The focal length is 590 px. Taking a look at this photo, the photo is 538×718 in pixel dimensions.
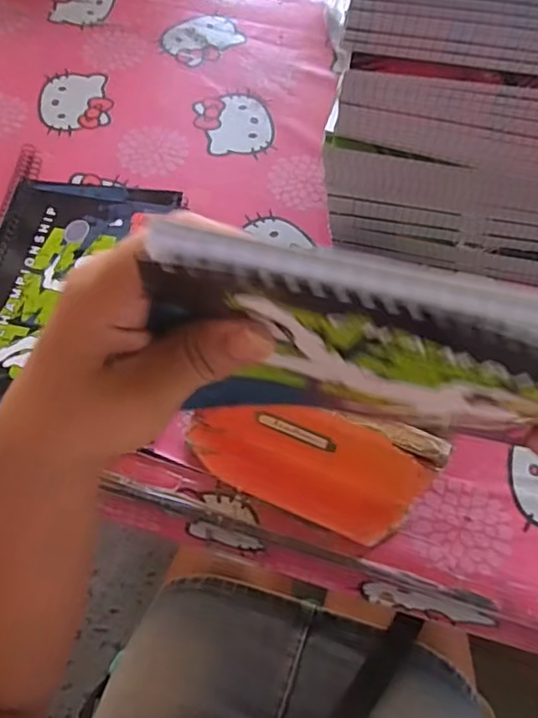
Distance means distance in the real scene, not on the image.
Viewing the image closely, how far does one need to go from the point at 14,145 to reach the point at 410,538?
47.9 cm

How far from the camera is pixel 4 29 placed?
614 mm

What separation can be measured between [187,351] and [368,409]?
0.327 feet

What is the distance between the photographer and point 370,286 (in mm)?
142

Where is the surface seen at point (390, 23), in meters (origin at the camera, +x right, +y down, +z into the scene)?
(0.068, -0.189, 0.321)

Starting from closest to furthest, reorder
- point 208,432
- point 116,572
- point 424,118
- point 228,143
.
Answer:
point 424,118, point 208,432, point 228,143, point 116,572

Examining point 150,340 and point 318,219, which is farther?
point 318,219

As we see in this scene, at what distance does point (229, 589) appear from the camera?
0.566 metres

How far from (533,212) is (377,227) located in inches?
4.41

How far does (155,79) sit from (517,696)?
3.888 feet

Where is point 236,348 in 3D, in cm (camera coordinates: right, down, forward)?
(-1.1, -0.4, 18.9)

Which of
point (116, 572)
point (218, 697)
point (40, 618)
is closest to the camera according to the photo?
point (40, 618)

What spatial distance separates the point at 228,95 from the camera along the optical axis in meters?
0.572

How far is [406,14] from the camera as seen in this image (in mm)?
317

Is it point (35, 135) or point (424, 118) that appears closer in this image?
point (424, 118)

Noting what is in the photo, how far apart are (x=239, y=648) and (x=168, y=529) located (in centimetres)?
13.2

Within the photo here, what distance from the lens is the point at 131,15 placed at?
2.040 feet

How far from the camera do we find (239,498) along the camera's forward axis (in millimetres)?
410

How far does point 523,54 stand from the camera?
1.057ft

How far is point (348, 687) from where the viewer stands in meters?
0.511

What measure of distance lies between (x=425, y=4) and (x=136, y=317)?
253 millimetres

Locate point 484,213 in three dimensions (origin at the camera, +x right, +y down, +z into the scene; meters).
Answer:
(0.160, -0.110, 0.441)
